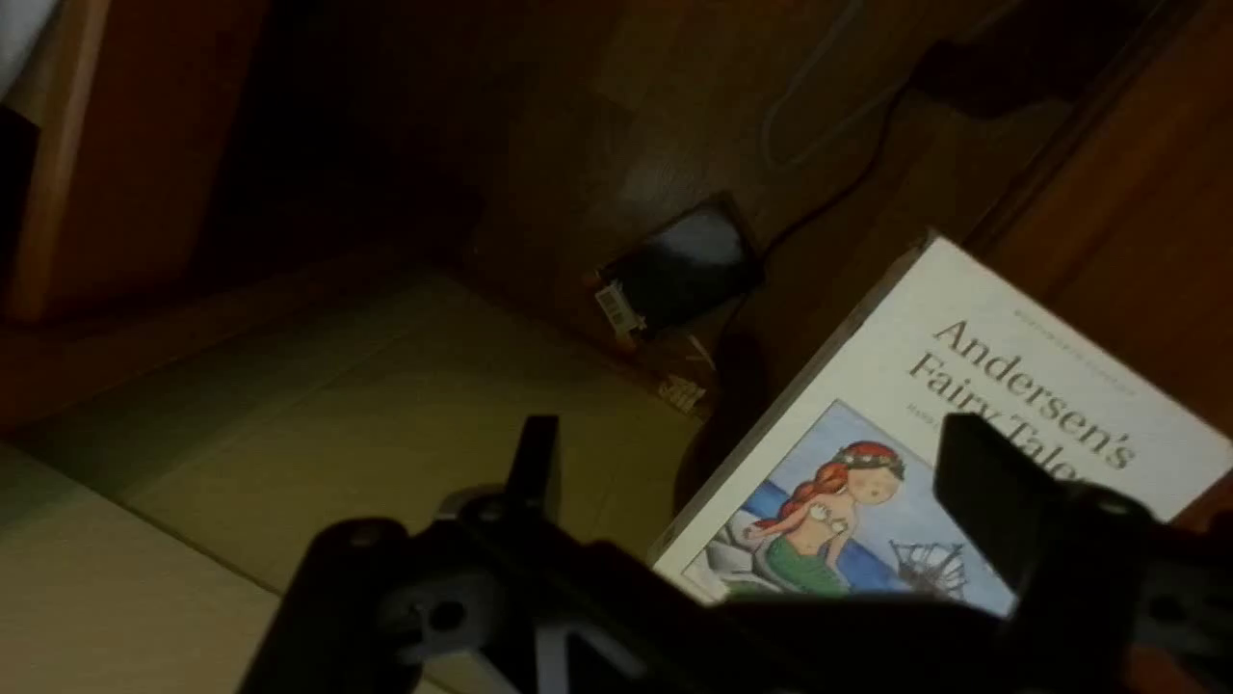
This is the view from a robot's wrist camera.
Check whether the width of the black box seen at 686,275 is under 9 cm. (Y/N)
N
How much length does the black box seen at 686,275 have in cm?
19.1 cm or so.
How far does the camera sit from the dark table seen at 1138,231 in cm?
About 26.3 cm.
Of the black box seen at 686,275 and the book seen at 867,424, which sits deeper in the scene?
Farther: the black box
